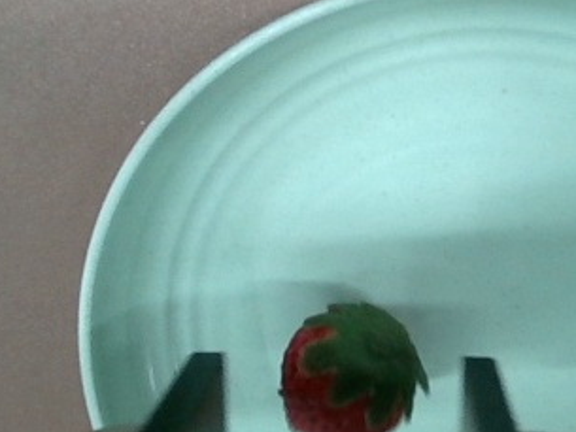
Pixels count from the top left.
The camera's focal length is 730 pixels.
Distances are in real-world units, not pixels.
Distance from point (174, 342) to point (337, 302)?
0.046 metres

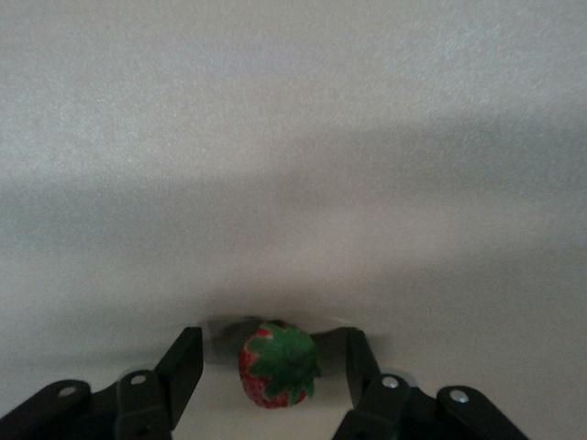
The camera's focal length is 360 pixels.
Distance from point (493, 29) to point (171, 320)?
0.170 metres

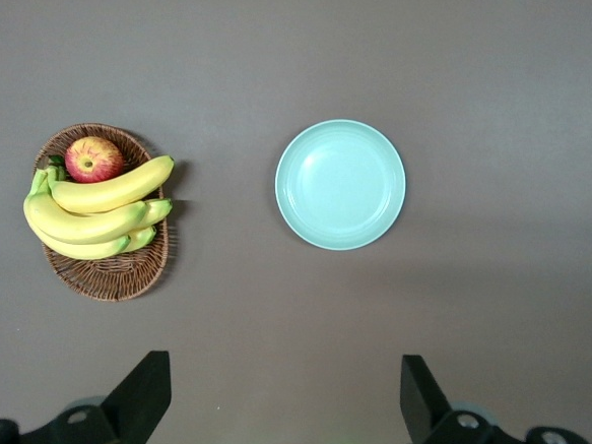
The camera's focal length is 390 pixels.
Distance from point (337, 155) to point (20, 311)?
0.605 metres

